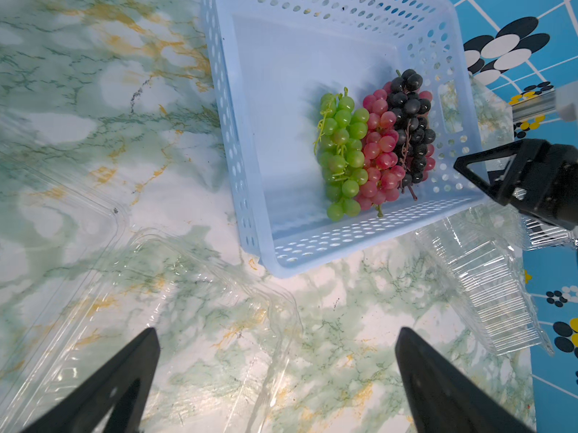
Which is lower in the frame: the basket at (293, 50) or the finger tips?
The finger tips are lower in the frame.
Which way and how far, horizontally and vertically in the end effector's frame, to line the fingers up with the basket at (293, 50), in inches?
It's 1.0 inches to the right and 4.3 inches up.
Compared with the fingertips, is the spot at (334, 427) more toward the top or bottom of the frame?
The spot at (334, 427) is closer to the bottom edge than the fingertips.
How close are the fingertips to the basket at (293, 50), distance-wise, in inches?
My estimate: 11.6 inches.
